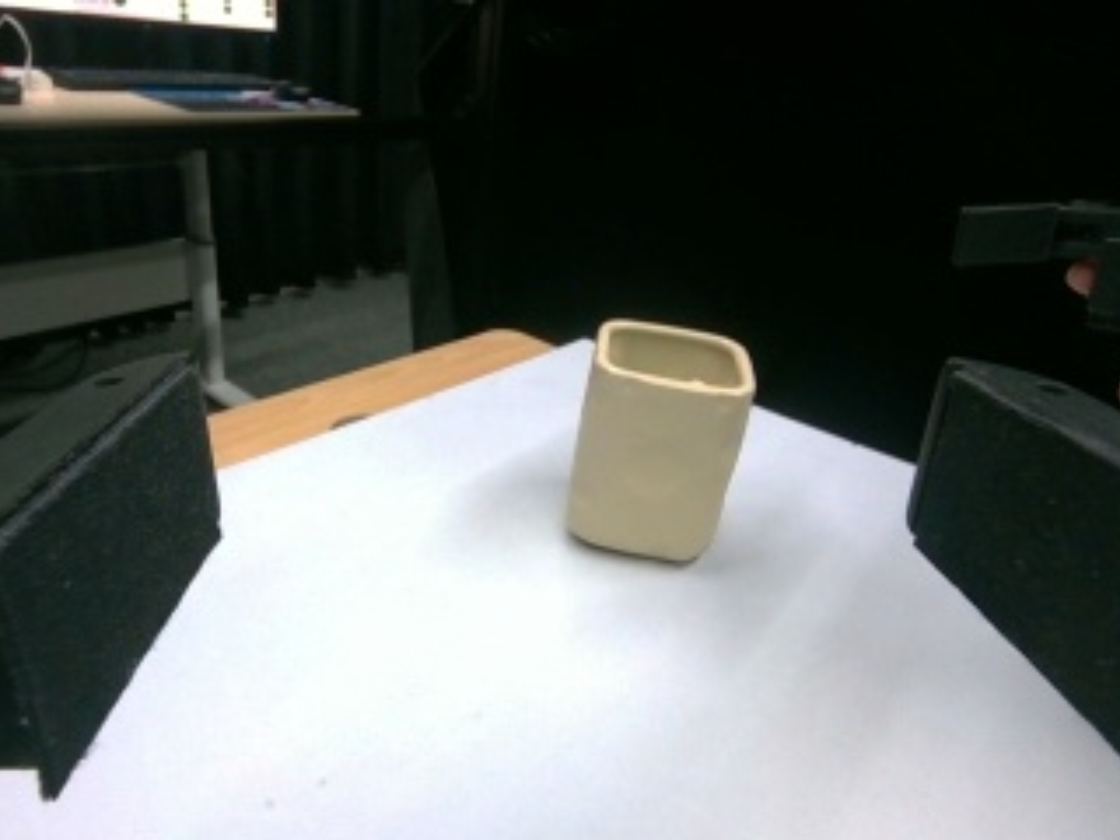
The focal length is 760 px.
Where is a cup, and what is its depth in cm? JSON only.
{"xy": [659, 435], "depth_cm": 37.5}
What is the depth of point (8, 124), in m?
0.974
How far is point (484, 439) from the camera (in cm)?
52.6
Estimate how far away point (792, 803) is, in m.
0.287
